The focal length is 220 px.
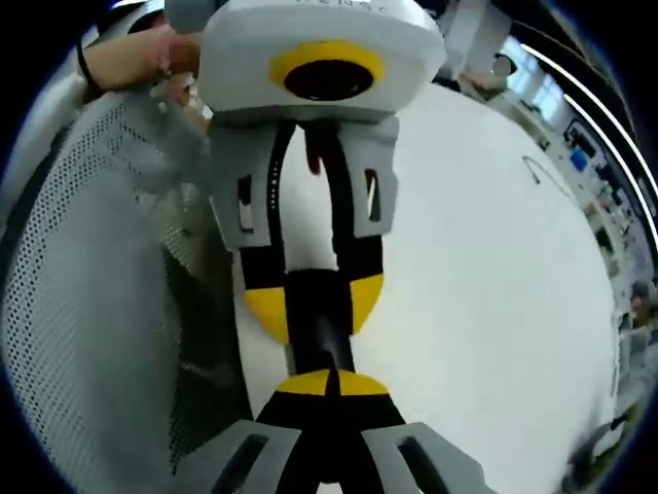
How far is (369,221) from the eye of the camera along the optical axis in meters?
0.102

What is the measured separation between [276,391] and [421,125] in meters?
0.400

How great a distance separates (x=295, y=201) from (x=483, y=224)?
0.705 ft

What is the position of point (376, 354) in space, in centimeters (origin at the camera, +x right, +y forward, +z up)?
(3.3, 14.1, -6.4)

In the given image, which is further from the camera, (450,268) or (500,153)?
(500,153)

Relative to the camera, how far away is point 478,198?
228 mm

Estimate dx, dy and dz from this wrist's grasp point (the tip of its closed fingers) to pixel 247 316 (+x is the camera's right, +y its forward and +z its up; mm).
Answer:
(-69, 13, 19)

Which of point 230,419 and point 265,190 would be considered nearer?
point 265,190

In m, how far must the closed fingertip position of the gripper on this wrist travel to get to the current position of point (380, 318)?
0.039

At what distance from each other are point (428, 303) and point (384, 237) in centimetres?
6.7

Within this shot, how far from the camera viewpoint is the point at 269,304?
4.23 inches

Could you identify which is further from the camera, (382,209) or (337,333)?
(337,333)

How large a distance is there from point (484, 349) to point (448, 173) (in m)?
0.217

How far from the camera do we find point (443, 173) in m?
0.236

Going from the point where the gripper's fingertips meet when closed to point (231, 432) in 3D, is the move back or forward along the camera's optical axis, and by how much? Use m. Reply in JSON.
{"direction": "back", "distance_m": 0.083}

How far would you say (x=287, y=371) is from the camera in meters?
0.129

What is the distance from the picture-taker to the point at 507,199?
24.4cm

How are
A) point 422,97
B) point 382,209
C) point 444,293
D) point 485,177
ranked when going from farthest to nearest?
1. point 422,97
2. point 485,177
3. point 444,293
4. point 382,209

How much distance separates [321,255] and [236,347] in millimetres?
93

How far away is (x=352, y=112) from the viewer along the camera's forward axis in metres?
0.071

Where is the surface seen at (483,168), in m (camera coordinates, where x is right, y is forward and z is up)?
(0.255, 0.268, 0.159)

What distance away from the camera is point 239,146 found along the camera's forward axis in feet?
0.249

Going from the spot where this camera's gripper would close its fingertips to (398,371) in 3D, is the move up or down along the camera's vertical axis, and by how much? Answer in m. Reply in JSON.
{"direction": "down", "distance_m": 0.021}

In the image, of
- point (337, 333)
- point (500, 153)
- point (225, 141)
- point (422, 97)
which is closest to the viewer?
point (225, 141)

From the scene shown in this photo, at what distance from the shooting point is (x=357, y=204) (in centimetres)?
9.8

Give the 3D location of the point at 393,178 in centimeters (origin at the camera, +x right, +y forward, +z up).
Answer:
(3.1, 9.6, 4.1)
